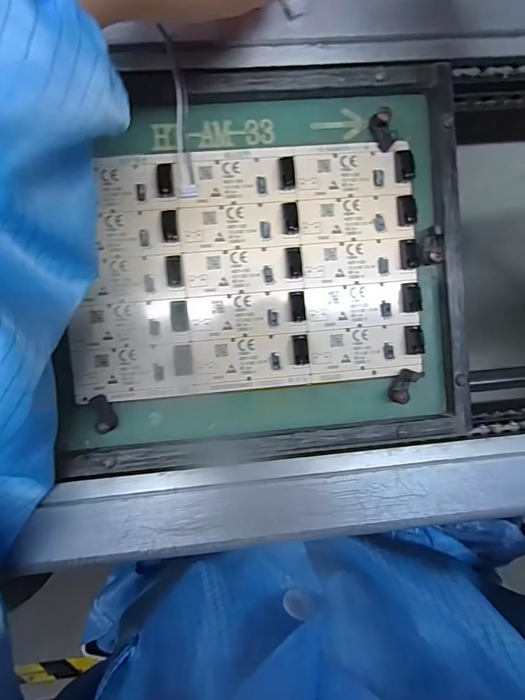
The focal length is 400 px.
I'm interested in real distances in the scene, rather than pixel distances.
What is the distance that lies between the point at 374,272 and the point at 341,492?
12.6 cm

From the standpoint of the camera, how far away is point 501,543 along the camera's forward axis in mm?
316

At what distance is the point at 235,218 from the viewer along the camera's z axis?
0.223 metres

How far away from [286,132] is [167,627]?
28.0cm

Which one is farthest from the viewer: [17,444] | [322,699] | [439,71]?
[439,71]

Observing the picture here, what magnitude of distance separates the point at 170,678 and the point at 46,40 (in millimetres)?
260

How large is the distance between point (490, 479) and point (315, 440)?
0.340 feet

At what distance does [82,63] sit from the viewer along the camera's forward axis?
0.349 feet

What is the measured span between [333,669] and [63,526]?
0.522ft

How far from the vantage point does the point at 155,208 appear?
21.8 centimetres

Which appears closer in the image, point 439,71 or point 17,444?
point 17,444

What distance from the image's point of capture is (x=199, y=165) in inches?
8.63

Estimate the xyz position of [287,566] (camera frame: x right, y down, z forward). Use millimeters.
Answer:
(16, 143, 267)

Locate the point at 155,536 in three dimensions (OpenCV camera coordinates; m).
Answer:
(-0.058, 0.101, 0.219)

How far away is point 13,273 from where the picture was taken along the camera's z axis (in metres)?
0.147

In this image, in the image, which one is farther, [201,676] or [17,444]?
[201,676]

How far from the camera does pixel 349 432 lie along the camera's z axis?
0.224 meters

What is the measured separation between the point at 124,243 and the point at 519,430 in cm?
25.7

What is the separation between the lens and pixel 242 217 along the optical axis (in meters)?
0.223

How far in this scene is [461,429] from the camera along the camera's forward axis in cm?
22.8

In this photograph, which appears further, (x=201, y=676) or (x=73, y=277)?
(x=201, y=676)

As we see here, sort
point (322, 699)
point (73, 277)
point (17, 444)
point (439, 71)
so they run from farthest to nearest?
point (439, 71) → point (322, 699) → point (73, 277) → point (17, 444)

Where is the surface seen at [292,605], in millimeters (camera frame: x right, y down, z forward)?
(18, 152, 240)
